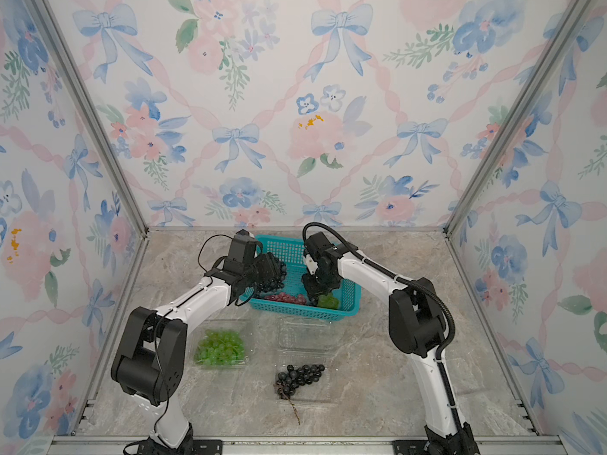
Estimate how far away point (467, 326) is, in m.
0.979
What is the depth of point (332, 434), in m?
0.795
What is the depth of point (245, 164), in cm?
105.4
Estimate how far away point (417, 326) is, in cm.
59.8
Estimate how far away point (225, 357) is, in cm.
85.6
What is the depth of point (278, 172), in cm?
107.6
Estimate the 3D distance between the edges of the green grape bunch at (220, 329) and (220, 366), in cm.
9.7
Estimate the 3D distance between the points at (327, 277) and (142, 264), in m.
0.669
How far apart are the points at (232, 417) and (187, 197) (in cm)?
74.3
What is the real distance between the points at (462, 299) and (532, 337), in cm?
21.4
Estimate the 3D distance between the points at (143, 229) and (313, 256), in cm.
72.5
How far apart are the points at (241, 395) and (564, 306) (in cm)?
82.2
